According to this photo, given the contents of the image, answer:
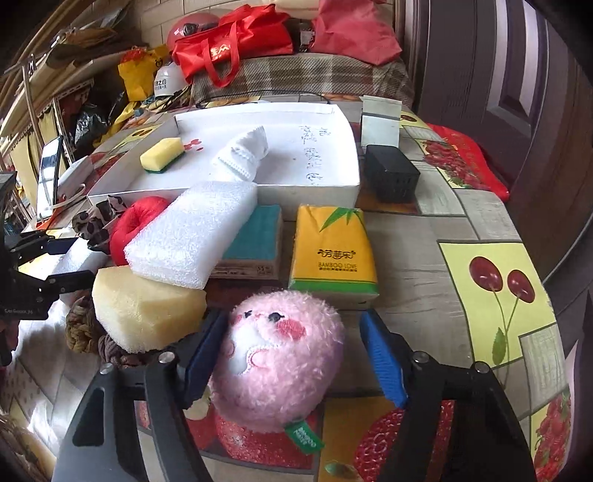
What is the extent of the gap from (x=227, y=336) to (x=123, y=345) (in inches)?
2.10

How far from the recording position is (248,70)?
1.786ft

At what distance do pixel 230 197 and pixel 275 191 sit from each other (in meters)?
0.042

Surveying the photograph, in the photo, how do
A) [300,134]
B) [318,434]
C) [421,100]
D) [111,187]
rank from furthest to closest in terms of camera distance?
[421,100] → [300,134] → [111,187] → [318,434]

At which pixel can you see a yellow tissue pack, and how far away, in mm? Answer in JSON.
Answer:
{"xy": [332, 248], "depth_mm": 135}

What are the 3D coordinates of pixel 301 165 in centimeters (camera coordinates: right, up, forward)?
(0.9, 9.8, 25.1)

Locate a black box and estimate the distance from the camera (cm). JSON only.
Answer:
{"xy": [389, 172], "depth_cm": 18.7}

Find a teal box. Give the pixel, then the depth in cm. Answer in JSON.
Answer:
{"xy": [252, 241], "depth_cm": 14.4}

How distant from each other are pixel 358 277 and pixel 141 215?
0.159m

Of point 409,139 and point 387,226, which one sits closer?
point 387,226

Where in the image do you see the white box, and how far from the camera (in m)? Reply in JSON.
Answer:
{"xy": [308, 189], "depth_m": 0.166}

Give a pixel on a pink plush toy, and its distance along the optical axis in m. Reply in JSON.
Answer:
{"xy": [278, 356], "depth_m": 0.083}

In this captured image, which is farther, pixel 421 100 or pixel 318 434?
pixel 421 100

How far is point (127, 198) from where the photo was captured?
0.590 feet

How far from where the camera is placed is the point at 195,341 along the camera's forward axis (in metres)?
0.081

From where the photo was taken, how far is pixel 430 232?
7.20 inches

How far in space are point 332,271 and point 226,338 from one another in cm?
6.6

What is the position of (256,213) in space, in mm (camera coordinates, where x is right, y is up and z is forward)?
(-27, 27, 160)

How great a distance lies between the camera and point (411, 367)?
0.066 meters

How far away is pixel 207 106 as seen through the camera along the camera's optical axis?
1.643 feet

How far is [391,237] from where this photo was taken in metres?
0.180

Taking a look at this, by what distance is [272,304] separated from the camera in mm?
102
